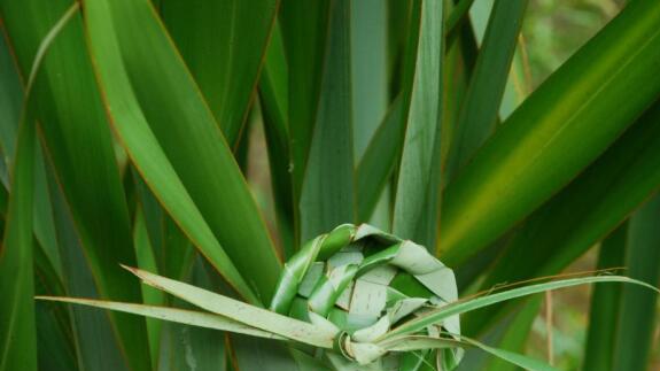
Operator: How far off is the woven palm leaf sculpture from whoever took this picture? Tell me briefly.
Robot: Around 30.1 inches.
